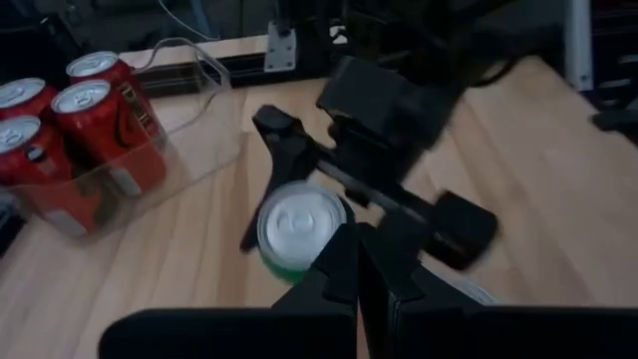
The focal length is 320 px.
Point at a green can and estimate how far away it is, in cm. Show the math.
Pixel: (302, 213)
Edge pixels: (265, 263), (323, 188)
Size in pixels = sqrt((323 - 265)**2 + (263 - 188)**2) = 95 px
Actual size ~ 5.0 cm
Depth = focal length * actual size / size in pixels = 320 * 5.0 / 95 = 16.8 cm
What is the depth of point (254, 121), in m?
0.24
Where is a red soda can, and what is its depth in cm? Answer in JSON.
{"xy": [101, 65], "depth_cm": 35.2}
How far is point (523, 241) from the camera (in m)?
0.31
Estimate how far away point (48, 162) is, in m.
0.29
